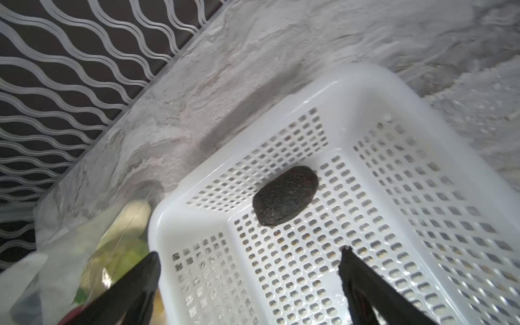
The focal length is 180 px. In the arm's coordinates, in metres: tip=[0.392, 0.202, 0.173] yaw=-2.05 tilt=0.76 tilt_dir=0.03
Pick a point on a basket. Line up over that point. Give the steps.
Basket: at (366, 84)
Spot straight below the gripper: (300, 219)
Error right in the picture ≈ 0.071 m
Error up in the picture ≈ 0.106 m
Picture right, in the arm's axes = (cos(yaw), sin(yaw)) = (cos(-2.05), sin(-2.05)) = (-0.461, -0.887)
Picture up, in the arm's axes = (-sin(yaw), cos(yaw)) = (0.887, -0.461)
Move = error right * picture right + error up * picture up = 0.071 * (-0.461, -0.887) + 0.106 * (0.887, -0.461) = (0.061, -0.112) m
Target = tip + move = (0.392, 0.202) + (0.061, -0.112) = (0.453, 0.090) m
Distance to move = sqrt(0.061^2 + (-0.112)^2) = 0.128 m
Lined up already (within 0.02 m)? 0.128 >= 0.02, so no
